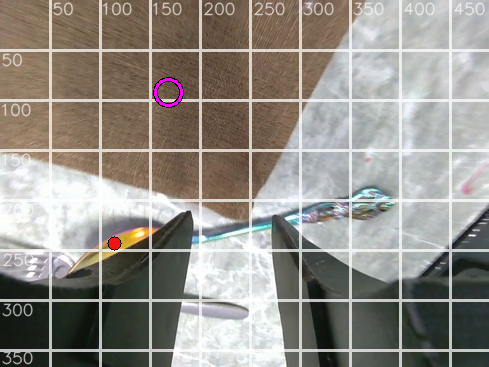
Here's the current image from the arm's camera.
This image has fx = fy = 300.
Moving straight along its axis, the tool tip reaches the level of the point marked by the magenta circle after 0.041 m.
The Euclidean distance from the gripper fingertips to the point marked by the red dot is 0.068 m.
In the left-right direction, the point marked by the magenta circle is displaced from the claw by 0.030 m to the left.
